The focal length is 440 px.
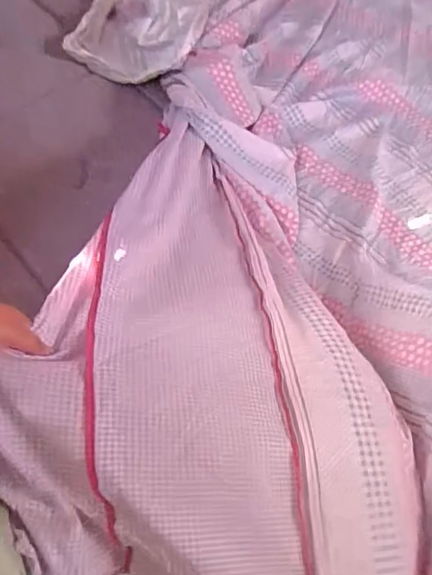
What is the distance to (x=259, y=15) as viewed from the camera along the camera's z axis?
116.6cm

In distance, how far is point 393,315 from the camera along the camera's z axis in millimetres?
709

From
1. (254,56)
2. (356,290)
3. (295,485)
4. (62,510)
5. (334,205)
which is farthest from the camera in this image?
(254,56)

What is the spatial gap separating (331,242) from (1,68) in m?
0.91

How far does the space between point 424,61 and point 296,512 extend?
1.05 meters

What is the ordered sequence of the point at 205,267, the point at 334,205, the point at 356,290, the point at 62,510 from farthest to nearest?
1. the point at 334,205
2. the point at 356,290
3. the point at 205,267
4. the point at 62,510

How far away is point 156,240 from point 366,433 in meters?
0.40

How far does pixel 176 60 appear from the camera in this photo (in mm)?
1035

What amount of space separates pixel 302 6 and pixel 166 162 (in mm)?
664

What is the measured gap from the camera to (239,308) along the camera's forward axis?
58.7 cm

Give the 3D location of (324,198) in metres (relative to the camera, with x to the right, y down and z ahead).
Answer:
(0.226, -0.162, 0.911)

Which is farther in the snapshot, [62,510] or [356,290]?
[356,290]

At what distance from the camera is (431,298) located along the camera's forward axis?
0.68 m

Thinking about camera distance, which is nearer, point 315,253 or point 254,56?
point 315,253

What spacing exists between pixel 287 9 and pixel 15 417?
1138 millimetres

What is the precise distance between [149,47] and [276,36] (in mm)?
307

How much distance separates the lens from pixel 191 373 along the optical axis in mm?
470

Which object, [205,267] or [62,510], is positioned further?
[205,267]

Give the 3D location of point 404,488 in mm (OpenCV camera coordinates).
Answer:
(232, 249, 484)

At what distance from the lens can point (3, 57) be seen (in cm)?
119.7

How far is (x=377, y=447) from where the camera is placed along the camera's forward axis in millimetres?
489

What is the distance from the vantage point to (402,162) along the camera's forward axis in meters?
0.94

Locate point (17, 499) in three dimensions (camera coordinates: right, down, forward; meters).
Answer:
(-0.179, 0.200, 0.399)
